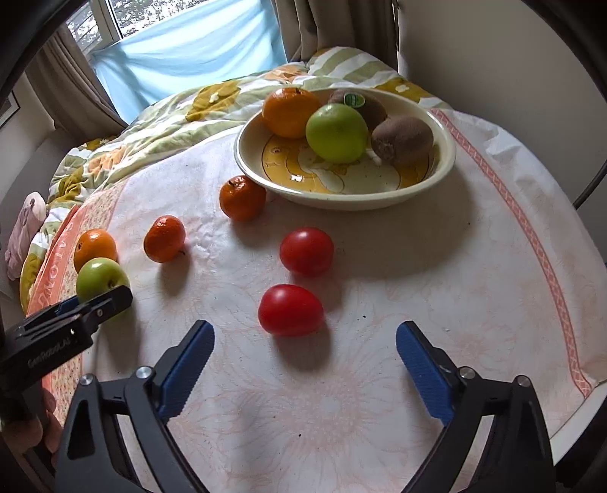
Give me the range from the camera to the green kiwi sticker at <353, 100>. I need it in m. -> Its depth is about 0.184 m.
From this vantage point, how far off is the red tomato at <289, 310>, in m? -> Roughly 0.119 m.
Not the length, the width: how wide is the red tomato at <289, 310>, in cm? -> About 3.5 cm across.
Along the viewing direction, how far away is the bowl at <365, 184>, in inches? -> Looks like 6.9 in.
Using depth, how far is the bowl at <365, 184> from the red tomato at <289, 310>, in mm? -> ~118 mm
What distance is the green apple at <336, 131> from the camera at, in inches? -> That's 6.2 in.
